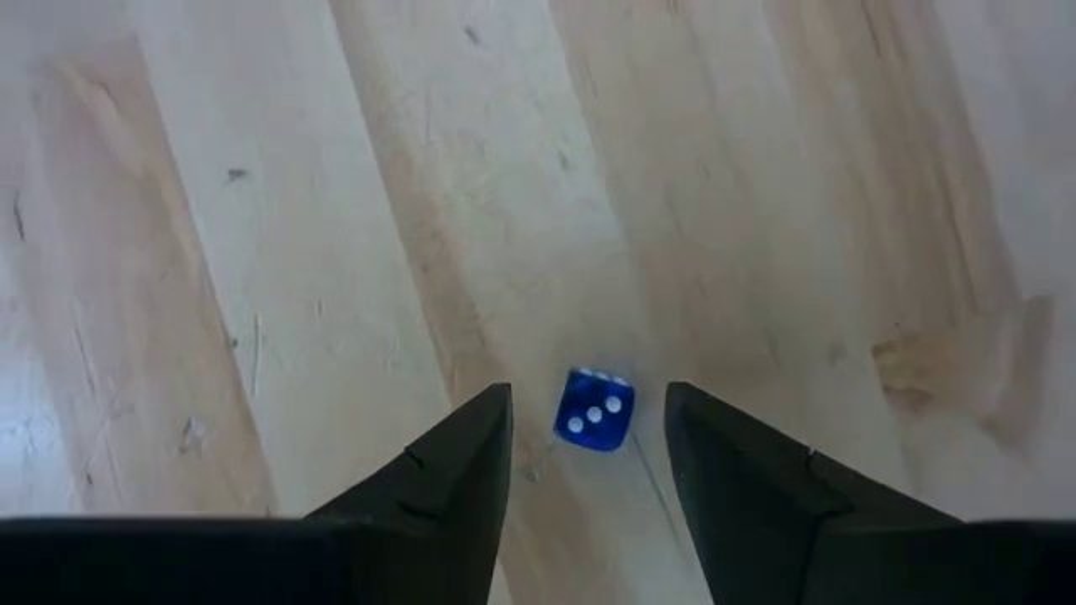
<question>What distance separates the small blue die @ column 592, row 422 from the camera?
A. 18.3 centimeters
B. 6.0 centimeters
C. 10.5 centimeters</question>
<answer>C.</answer>
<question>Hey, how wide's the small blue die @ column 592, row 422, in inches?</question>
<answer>0.5 inches.</answer>
